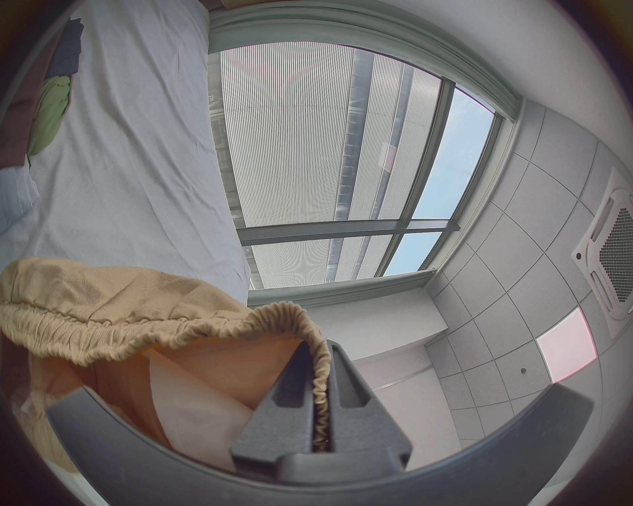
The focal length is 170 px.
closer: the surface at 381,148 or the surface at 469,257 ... the surface at 381,148
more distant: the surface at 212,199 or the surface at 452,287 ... the surface at 452,287
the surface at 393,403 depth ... 1.77 m
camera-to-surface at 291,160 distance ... 1.12 m
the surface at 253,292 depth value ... 1.81 m
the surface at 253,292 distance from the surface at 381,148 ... 1.86 m
